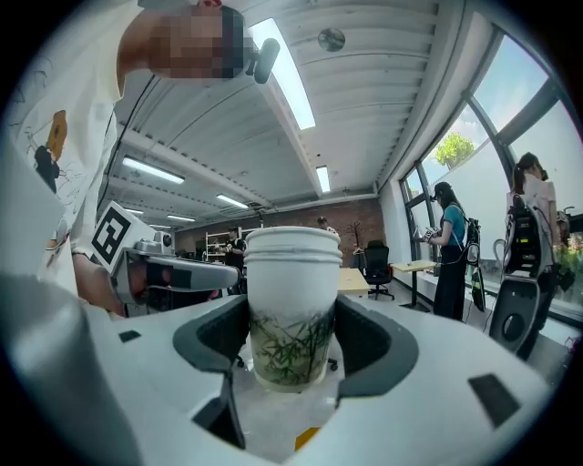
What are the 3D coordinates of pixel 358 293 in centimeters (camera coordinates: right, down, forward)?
(59.1, 55.1, 108.8)

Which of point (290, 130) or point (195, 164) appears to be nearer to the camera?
point (290, 130)

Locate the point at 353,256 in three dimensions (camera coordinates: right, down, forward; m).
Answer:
(1.898, 0.759, 3.948)

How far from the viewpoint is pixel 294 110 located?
3.788 ft

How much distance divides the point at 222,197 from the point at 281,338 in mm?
3724

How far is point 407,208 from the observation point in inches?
107.18

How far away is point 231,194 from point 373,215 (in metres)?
4.48

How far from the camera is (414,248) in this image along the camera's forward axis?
8.521 ft

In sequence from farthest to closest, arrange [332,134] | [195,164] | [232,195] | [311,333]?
[232,195], [195,164], [332,134], [311,333]

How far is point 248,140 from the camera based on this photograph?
193.3 cm

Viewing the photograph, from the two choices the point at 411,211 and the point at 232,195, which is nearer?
the point at 411,211

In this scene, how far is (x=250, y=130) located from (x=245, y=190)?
2.09 metres

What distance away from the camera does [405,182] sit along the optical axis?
269.7 cm

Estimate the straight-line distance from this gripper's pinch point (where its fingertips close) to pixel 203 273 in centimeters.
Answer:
10.3

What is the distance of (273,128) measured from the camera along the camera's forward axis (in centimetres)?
175.0

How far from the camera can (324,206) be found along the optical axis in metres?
4.51

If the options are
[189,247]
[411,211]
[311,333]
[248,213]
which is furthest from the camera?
[189,247]

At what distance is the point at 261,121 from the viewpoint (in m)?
1.59

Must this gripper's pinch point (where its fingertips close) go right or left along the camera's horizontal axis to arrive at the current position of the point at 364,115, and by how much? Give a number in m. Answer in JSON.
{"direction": "right", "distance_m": 1.041}

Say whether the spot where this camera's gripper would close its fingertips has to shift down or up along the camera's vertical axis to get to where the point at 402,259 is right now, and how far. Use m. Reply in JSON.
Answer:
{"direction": "down", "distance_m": 0.638}

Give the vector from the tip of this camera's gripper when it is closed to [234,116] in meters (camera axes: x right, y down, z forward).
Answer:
(-0.742, -1.573, 1.316)

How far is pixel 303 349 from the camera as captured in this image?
9.0cm

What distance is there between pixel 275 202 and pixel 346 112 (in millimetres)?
3753

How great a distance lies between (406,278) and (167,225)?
8.91 metres

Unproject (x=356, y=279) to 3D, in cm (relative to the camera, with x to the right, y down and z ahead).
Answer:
(71.6, 53.5, 138.7)

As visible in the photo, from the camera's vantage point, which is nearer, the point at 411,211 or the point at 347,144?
the point at 347,144

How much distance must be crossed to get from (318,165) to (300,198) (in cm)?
198.3
